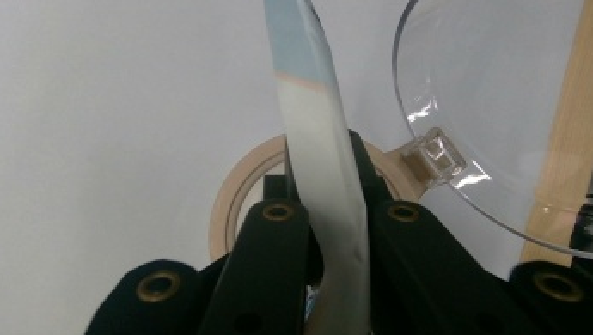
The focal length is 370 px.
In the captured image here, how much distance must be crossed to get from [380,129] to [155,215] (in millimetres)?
150

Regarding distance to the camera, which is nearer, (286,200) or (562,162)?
(286,200)

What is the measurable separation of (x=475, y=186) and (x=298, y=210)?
0.068 meters

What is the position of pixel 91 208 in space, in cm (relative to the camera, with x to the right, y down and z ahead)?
(-12.6, 2.5, 22.7)

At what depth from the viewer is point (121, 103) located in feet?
0.775

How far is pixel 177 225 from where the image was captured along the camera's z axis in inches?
8.93

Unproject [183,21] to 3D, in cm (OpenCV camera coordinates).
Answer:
(-7.5, -9.7, 24.5)

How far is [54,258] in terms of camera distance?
22.3cm

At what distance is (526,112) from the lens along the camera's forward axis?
9.53 inches

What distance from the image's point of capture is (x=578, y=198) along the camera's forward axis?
238 millimetres

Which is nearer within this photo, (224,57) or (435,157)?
(435,157)

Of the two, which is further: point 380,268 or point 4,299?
point 4,299

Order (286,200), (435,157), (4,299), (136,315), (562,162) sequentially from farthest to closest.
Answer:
1. (562,162)
2. (4,299)
3. (435,157)
4. (286,200)
5. (136,315)

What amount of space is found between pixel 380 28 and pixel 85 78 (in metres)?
0.196

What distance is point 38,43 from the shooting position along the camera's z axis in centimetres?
24.1

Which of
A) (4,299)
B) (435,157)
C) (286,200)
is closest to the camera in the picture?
(286,200)

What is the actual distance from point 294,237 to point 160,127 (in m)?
0.188

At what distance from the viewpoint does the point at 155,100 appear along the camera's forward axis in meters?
0.237

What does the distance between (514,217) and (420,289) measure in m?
0.069

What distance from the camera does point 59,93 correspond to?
0.776ft

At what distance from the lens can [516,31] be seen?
25.0 cm

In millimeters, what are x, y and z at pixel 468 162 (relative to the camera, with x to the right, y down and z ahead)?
(57, -2, 123)

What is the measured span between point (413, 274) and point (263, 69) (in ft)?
0.664
